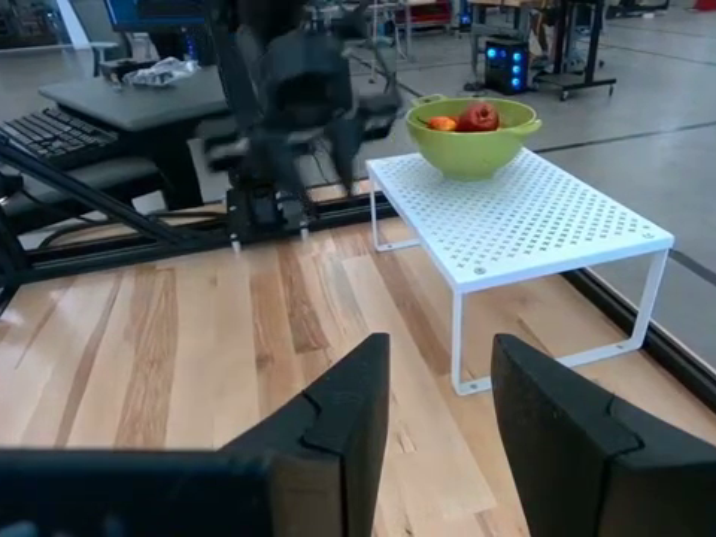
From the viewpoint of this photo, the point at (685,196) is 9.1 feet away.
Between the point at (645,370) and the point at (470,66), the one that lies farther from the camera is the point at (470,66).
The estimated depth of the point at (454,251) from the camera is 1.4 feet.
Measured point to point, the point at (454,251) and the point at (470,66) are 17.4 feet apart.
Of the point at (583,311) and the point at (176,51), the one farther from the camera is the point at (176,51).
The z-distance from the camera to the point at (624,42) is 19.5 feet.
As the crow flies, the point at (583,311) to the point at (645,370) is 0.3 feet.
